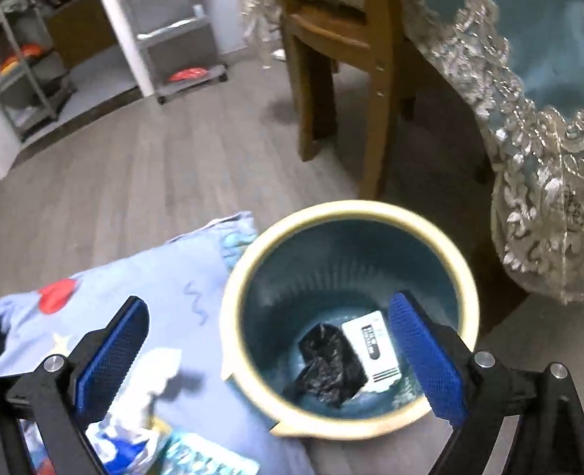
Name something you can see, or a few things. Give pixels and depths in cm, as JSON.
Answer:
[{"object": "black plastic bag", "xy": [328, 367], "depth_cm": 42.4}, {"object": "tissue", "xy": [155, 382], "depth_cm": 25.5}, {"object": "blister pack", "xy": [209, 466], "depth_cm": 22.1}, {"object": "white medicine box", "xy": [371, 343], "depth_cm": 48.3}, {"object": "light blue cloth", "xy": [170, 277], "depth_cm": 35.8}]

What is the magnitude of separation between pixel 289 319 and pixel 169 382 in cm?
22.0

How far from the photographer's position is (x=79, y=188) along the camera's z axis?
928 millimetres

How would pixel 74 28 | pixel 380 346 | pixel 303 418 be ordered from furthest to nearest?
pixel 74 28 → pixel 380 346 → pixel 303 418

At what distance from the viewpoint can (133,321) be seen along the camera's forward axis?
9.5 cm

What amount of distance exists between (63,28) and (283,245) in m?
3.363

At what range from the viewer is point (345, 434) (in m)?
0.214

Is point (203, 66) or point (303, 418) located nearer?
point (303, 418)

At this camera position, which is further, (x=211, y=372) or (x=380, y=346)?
(x=380, y=346)

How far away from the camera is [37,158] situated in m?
1.201

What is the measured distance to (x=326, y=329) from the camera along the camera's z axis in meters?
0.471

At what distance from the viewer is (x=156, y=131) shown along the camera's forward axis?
3.451 feet

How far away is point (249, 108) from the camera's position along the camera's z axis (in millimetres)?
1025

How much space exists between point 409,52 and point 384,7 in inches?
2.88

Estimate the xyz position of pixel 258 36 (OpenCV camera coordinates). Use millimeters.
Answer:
(-76, -504, 649)

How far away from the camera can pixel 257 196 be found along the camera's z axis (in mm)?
760

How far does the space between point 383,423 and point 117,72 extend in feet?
7.968

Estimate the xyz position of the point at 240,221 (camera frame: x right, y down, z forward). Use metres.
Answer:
(-0.078, -0.023, 0.456)
